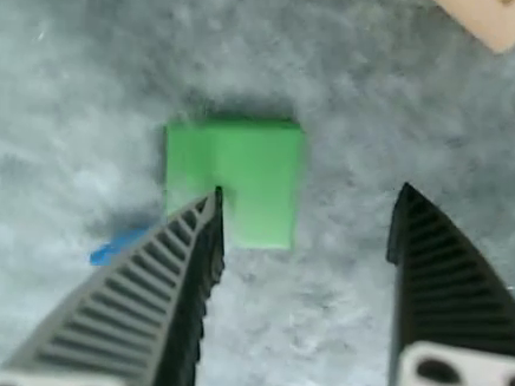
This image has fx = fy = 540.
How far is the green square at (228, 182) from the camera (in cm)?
15.1
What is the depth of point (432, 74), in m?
0.148
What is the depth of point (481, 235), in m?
0.186
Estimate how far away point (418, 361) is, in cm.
7.4
